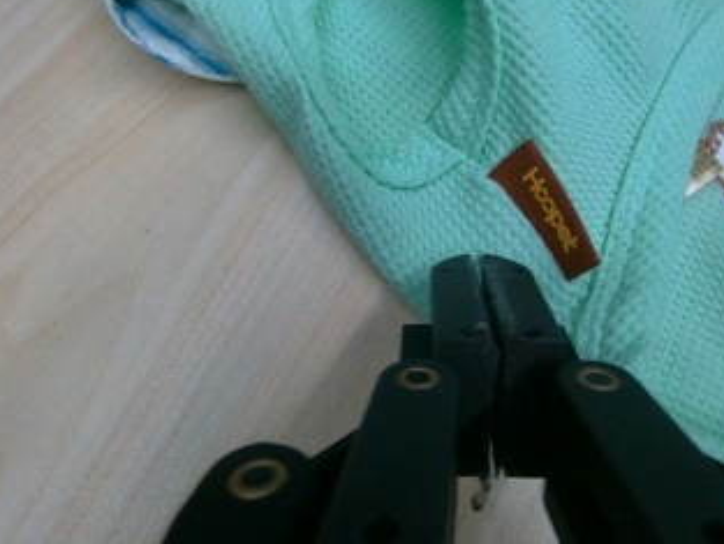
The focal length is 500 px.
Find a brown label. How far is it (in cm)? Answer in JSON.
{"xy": [526, 177], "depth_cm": 10.8}
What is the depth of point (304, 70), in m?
0.11
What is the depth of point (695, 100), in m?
0.12
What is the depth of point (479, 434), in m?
0.08
